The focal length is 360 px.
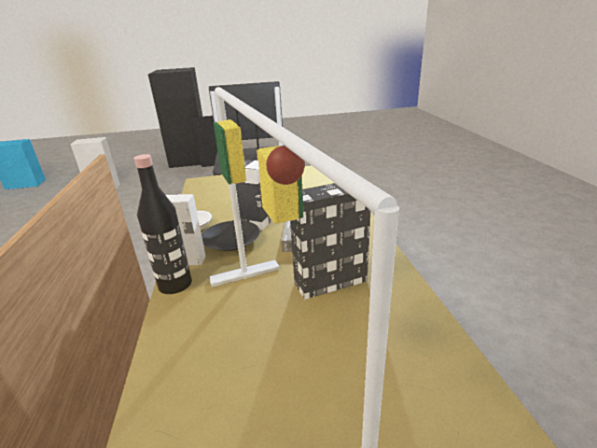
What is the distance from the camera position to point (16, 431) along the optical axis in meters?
0.723

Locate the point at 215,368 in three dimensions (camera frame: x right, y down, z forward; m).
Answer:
(-0.142, 0.245, 0.620)

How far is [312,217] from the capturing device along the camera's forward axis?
684 mm

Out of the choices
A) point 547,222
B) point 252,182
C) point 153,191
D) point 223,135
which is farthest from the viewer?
point 547,222

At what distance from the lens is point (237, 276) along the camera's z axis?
830 millimetres

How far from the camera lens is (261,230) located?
104.0 cm

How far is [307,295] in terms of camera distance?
0.763 m

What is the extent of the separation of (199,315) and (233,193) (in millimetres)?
257

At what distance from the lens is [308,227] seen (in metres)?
0.689

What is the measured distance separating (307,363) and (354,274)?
23.4 cm

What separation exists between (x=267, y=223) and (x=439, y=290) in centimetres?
105.4

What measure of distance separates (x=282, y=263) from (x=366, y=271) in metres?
0.209

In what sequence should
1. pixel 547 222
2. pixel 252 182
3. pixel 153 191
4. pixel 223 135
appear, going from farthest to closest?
pixel 547 222 → pixel 252 182 → pixel 153 191 → pixel 223 135

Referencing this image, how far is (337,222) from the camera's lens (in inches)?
27.93

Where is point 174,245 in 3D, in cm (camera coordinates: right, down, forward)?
(-25.8, 4.4, 76.0)

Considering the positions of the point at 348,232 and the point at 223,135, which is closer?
the point at 223,135

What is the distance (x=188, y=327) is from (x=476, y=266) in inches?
63.83

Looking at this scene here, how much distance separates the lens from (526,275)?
1.788m

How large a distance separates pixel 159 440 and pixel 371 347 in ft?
1.378

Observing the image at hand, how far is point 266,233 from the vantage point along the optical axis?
102.1 centimetres

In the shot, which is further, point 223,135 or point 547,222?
point 547,222

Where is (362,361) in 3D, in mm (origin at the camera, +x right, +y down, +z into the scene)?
(108, 233, 617)

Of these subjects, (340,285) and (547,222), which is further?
(547,222)
